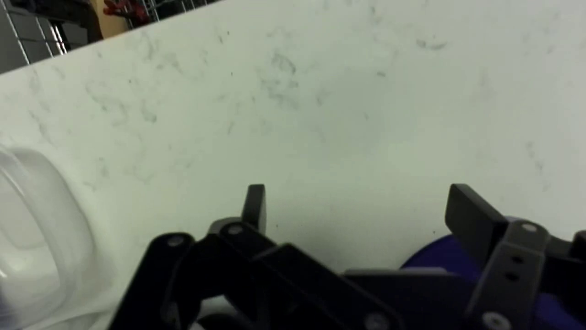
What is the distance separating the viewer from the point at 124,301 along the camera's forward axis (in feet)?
0.272

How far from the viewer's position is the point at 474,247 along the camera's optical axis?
137mm

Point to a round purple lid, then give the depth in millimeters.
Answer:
(451, 254), 276 millimeters

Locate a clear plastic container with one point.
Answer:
(51, 220)

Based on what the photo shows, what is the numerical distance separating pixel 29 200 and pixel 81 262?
0.073 meters

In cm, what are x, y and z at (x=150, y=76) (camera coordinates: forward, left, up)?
(28.2, 12.2, 7.5)

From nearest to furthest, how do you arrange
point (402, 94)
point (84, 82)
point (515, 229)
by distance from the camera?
point (515, 229) → point (402, 94) → point (84, 82)

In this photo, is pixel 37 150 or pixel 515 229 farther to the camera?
pixel 37 150

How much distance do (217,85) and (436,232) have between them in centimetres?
21.9

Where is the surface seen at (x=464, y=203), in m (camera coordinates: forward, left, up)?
(0.145, -0.073, -0.016)

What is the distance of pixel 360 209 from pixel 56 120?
28.2 cm

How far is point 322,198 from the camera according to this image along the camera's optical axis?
287 mm

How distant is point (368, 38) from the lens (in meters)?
0.255

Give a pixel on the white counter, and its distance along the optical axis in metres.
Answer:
(297, 115), 0.273 metres

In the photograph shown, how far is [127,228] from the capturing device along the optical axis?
32.1 cm

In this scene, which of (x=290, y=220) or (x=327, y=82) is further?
(x=290, y=220)

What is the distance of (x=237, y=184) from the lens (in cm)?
29.4

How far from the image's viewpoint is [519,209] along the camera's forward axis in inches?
10.61

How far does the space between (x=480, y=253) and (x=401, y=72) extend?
163 mm

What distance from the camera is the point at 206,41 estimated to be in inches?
10.61
